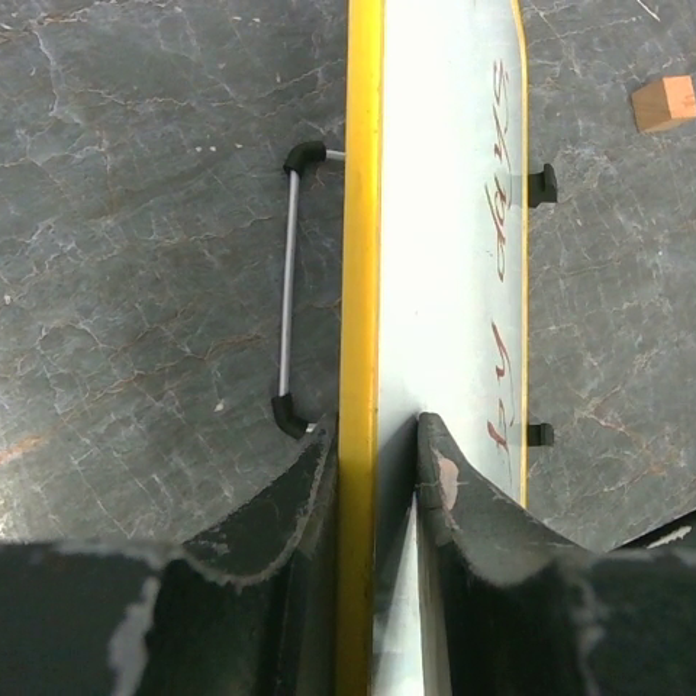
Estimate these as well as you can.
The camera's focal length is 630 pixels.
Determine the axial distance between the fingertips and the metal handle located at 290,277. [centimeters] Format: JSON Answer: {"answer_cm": 16.1}
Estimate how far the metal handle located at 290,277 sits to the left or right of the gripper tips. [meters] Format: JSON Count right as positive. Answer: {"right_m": -0.049}
